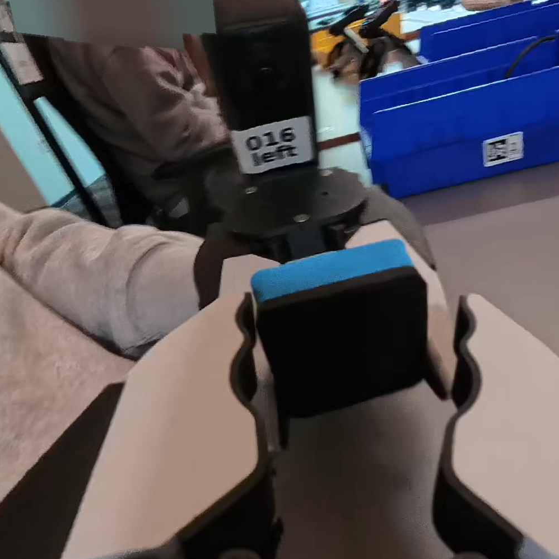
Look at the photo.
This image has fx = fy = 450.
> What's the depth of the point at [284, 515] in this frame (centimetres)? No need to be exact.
Depth: 23 centimeters.
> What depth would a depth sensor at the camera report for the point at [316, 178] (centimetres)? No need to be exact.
It's about 24 centimeters away.
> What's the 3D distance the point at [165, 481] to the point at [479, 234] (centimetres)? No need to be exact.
Roughly 40 centimeters in a straight line.
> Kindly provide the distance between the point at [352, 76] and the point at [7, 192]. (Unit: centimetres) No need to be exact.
It comes to 357 centimeters.
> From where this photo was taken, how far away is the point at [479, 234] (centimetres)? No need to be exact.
Maybe 40 centimeters.
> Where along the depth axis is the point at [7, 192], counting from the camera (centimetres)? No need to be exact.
The depth is 409 centimeters.
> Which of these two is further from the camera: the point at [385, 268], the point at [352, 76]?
The point at [352, 76] is the more distant one.
